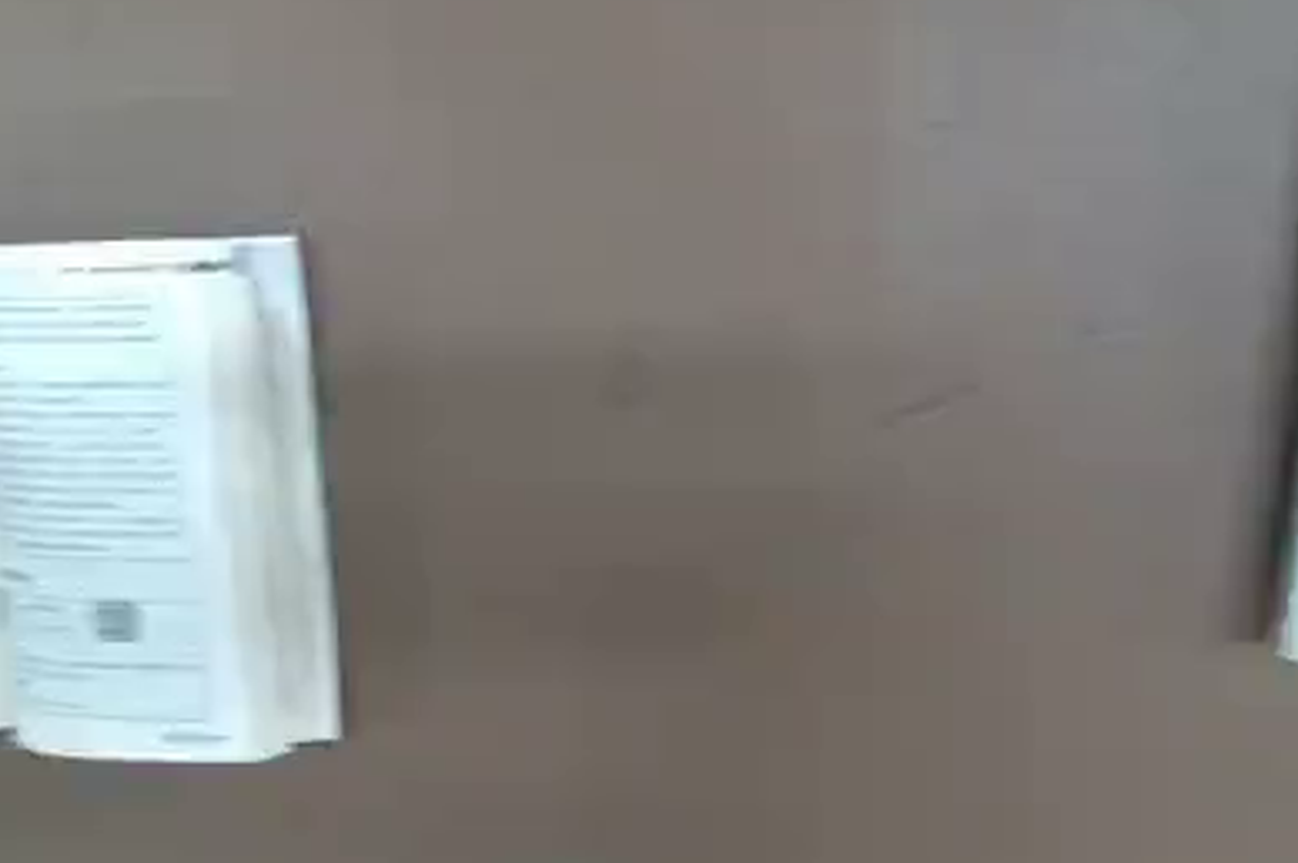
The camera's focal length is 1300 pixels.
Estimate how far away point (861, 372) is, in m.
0.541
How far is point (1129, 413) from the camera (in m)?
0.522
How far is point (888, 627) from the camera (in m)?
0.561
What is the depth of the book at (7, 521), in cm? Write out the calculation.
Real size ≈ 23.6 cm
Opposite edges: (2, 249), (11, 731)
Apparent size = sqrt((11 - 2)^2 + (731 - 249)^2) = 482 px
Depth = focal length * real size / apparent size = 1300 * 23.6 / 482 = 63.7 cm
